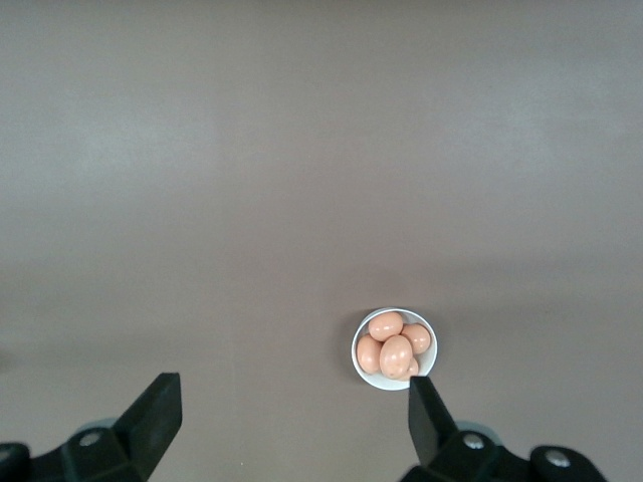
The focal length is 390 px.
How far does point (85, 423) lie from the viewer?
1.947 ft

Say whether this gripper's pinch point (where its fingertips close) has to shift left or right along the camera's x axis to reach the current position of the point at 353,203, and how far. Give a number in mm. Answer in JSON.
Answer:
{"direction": "right", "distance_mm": 52}

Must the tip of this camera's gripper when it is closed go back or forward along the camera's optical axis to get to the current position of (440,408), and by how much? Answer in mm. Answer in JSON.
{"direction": "back", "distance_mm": 42}

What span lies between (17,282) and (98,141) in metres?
0.242

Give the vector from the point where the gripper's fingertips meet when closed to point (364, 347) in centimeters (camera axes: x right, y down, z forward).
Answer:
(6.6, 8.6, 37.4)

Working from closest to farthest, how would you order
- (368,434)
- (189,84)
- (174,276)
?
(189,84)
(174,276)
(368,434)

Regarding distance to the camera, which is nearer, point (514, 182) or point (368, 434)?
point (514, 182)

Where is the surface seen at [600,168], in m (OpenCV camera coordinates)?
(0.389, -0.105, 0.543)

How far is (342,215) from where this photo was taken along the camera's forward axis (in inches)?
21.60

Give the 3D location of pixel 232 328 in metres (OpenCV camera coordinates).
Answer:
(-0.135, 0.127, 0.573)

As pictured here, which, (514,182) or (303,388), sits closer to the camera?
(514,182)

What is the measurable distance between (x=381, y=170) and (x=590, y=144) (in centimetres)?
29.5

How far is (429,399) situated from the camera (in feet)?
0.416

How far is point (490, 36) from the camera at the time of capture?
0.514 m

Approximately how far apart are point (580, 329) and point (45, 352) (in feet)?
2.632

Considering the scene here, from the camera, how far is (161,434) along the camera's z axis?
0.131 m

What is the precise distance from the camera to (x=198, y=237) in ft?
1.807

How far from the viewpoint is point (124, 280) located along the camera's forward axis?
0.559 metres

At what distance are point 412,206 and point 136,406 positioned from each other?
1.557 feet

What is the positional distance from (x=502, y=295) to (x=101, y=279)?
1.920 feet

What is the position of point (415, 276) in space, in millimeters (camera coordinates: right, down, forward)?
(132, 49, 564)

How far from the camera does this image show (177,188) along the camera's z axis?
540mm

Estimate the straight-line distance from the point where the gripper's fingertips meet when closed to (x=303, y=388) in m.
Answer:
0.455

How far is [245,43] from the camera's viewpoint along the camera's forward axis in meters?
0.512

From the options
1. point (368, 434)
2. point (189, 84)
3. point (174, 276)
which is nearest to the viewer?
point (189, 84)

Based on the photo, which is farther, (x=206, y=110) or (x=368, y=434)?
(x=368, y=434)

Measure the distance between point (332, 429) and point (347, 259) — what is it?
10.59 inches
